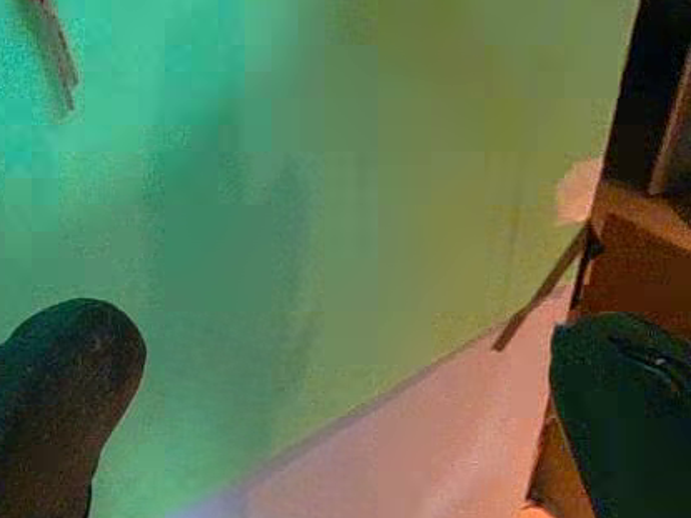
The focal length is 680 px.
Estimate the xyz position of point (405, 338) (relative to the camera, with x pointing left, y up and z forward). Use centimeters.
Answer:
(-3.7, -5.0, 42.8)

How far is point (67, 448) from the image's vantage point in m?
0.07

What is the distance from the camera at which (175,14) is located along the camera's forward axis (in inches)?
9.31

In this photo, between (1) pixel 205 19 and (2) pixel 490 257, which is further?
(2) pixel 490 257

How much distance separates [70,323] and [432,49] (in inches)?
10.75

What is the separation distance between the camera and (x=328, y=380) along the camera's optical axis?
39.6 cm

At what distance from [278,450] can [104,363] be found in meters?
0.32

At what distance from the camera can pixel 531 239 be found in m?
0.47

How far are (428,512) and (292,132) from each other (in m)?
0.41

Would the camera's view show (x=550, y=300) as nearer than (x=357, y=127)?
No

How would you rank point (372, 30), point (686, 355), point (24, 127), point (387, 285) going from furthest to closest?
point (387, 285), point (372, 30), point (24, 127), point (686, 355)

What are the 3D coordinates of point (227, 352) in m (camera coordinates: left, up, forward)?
(0.058, -0.046, 0.330)

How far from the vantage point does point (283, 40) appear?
27.1cm

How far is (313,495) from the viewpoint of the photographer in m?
0.45

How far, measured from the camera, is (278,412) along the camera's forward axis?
37.9 cm

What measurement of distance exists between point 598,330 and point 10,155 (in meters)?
0.20

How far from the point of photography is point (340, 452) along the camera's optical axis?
0.44 meters

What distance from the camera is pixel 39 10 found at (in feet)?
0.67

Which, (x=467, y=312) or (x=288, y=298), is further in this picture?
(x=467, y=312)

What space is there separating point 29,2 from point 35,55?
0.053ft

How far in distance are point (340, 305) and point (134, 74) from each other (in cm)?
17.8

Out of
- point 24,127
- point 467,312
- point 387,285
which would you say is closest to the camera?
point 24,127

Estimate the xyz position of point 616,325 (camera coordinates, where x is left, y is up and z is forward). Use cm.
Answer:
(-3.4, -0.9, 9.0)
